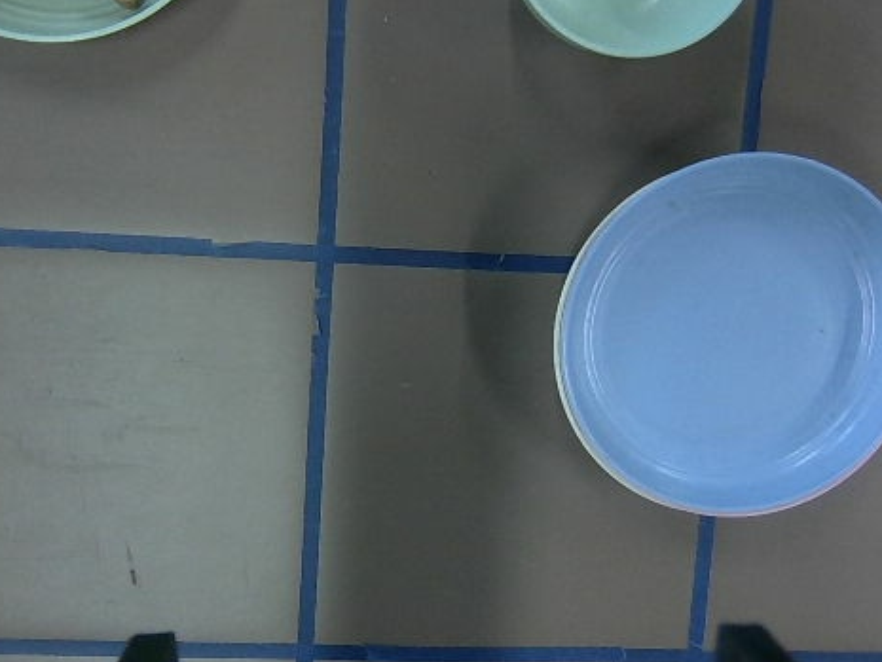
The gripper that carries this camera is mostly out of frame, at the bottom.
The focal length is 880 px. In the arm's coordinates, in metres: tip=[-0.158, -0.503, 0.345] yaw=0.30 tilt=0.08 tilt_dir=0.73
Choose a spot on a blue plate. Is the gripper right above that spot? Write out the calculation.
Blue plate: pixel (740, 329)
Going straight down, the gripper lands at: (353, 384)
Offset right in the picture ≈ 0.228 m
Offset up in the picture ≈ 0.028 m
Picture right, in the arm's axes = (cos(yaw), sin(yaw)) = (cos(0.30), sin(0.30)) = (0.955, 0.296)
Picture up, in the arm's axes = (-sin(yaw), cos(yaw)) = (-0.296, 0.955)
Move = offset right * picture right + offset up * picture up = 0.228 * (0.955, 0.296) + 0.028 * (-0.296, 0.955) = (0.209, 0.094) m
Target = tip + move = (-0.158, -0.503) + (0.209, 0.094) = (0.051, -0.409) m
Distance to move = sqrt(0.209^2 + 0.094^2) = 0.229 m
Lined up (within 0.02 m)? 0.229 >= 0.02, so no
